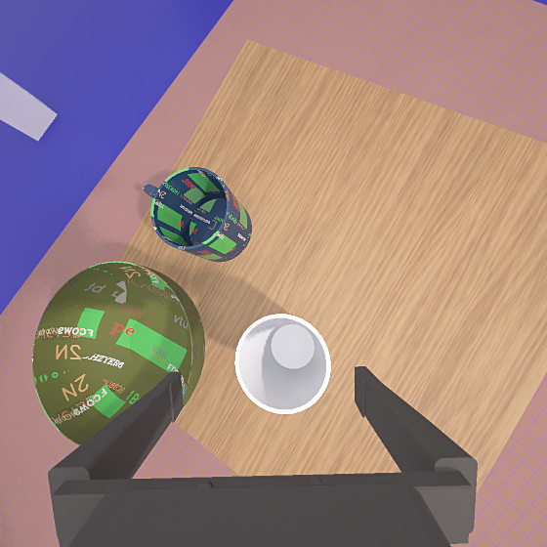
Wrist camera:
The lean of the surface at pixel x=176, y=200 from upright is 0°.
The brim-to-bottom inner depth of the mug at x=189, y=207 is 6.4 cm.
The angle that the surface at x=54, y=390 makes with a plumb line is 5°.
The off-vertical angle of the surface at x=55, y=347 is 8°.
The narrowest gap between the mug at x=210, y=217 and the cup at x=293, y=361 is 8.0 cm.
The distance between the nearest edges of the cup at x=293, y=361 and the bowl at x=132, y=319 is 3.9 cm.
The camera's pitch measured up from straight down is 13°.
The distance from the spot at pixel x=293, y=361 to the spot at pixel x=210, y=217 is 18.4 cm.
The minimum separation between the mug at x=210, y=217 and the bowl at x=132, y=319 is 2.8 cm.
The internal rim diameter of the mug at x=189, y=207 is 7.1 cm.
